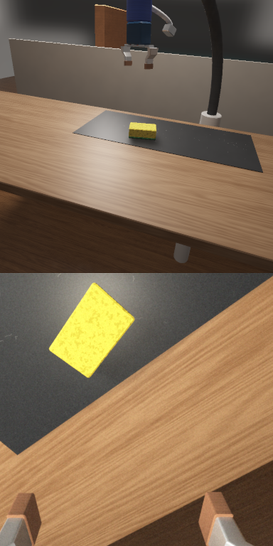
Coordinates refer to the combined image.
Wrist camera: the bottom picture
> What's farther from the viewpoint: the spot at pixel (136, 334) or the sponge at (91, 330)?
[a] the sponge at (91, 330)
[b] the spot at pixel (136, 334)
b
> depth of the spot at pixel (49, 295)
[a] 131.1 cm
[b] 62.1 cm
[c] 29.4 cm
c
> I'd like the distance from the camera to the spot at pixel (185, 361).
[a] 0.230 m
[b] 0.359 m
b
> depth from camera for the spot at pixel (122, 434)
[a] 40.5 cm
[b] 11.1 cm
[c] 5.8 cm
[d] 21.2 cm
a
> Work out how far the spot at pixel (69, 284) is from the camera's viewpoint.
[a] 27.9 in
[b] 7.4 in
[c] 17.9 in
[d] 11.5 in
d
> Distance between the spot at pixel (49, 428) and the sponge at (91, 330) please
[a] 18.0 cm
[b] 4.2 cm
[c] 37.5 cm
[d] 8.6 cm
a
